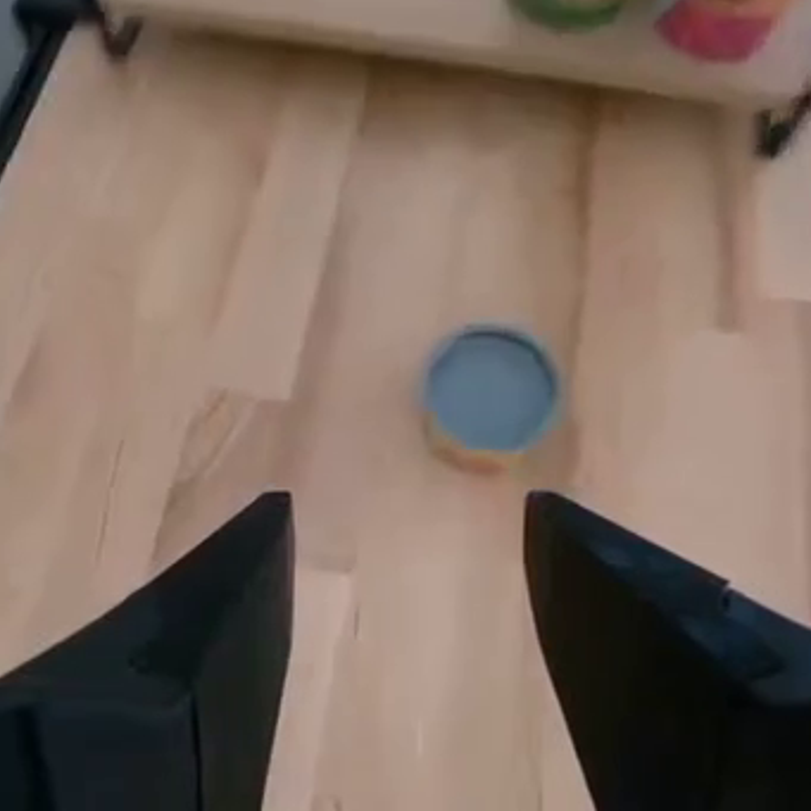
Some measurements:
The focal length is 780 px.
Give the along-axis distance from the fingertip plane to the can. Answer in centimeters. Just the number.
Answer: 25.1
Do we move right or left to line up with the can?
Answer: right
